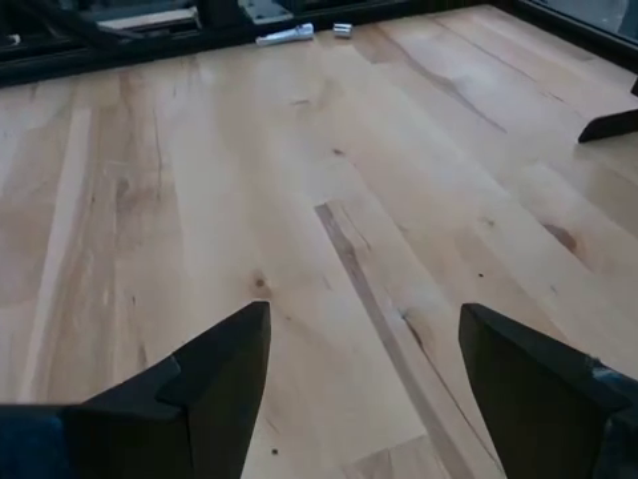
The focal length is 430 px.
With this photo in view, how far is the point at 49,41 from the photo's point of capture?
1.662ft

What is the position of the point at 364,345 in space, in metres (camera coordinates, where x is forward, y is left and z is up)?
(0.218, -0.023, -0.054)

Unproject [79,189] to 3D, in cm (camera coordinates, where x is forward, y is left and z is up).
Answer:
(33.1, 18.4, 3.8)

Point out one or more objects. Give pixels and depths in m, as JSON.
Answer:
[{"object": "bench", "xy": [297, 200], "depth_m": 0.305}]

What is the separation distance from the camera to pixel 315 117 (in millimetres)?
389

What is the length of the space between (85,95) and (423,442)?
18.23 inches

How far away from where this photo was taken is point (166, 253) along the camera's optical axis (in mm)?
275

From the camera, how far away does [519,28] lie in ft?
1.70

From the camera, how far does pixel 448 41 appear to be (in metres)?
0.50

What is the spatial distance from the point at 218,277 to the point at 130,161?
16.0 centimetres

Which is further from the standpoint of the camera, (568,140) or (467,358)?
(568,140)

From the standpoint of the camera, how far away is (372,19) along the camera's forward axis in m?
0.56

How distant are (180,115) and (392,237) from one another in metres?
0.25

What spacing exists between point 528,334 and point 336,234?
0.20m

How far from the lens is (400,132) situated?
36.2cm

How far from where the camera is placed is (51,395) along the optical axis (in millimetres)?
209

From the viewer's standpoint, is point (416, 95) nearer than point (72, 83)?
Yes

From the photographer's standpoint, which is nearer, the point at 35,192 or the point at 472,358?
the point at 472,358
